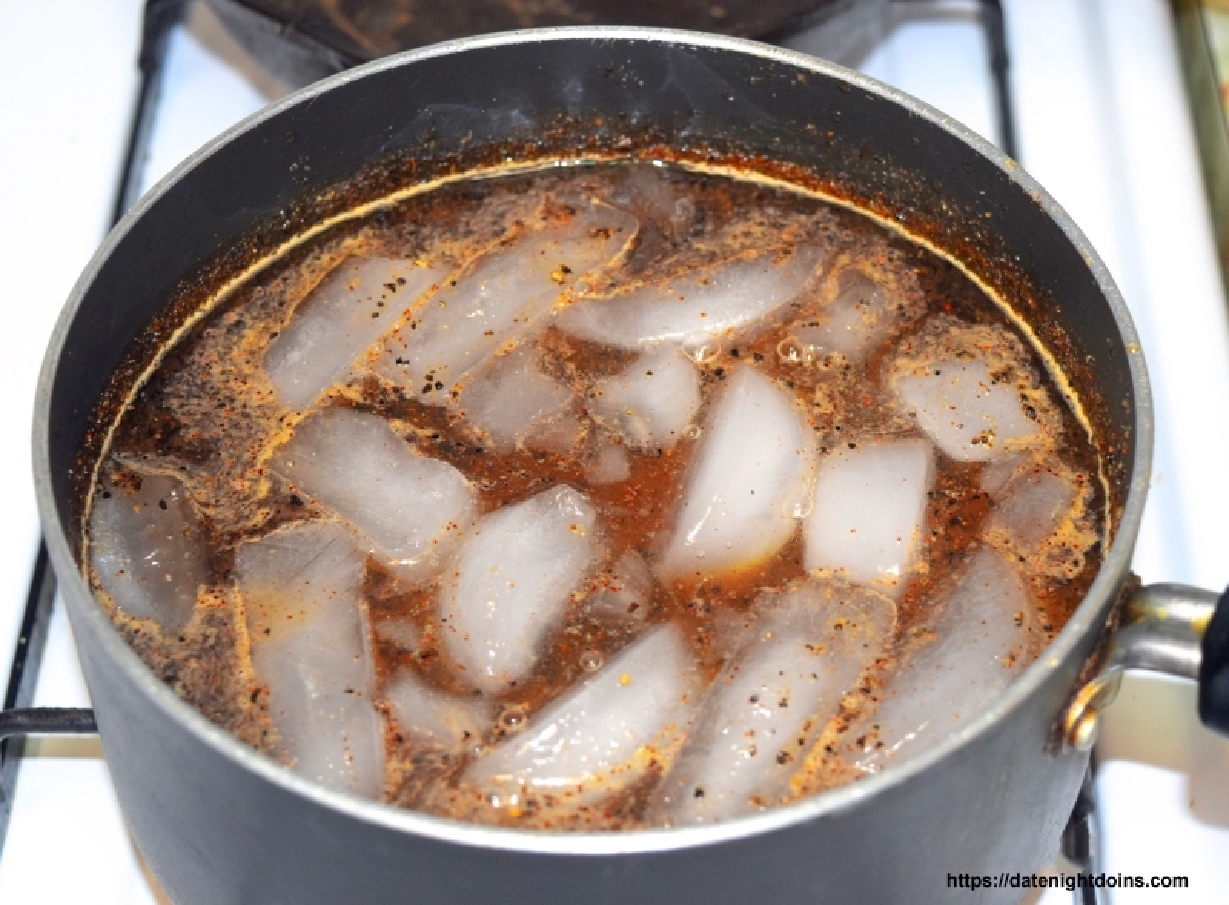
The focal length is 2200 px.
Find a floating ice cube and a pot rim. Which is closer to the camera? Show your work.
Floating ice cube: pixel (315, 652), depth ≈ 42.2 cm
Pot rim: pixel (609, 841), depth ≈ 35.4 cm
Depths: 35.4 < 42.2
Closer to the camera: pot rim
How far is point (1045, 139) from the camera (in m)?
0.593
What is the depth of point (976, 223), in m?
0.484
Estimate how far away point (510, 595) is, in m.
0.430
